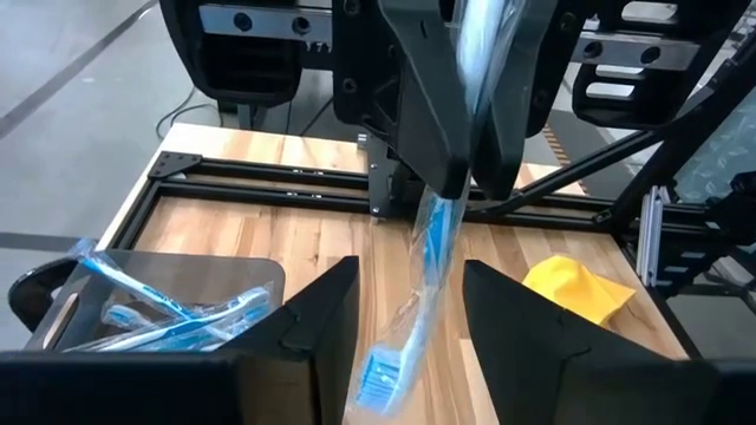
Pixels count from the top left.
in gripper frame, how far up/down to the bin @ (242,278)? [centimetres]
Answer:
down 14.5 cm
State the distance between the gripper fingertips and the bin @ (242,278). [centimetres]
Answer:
33.7 cm
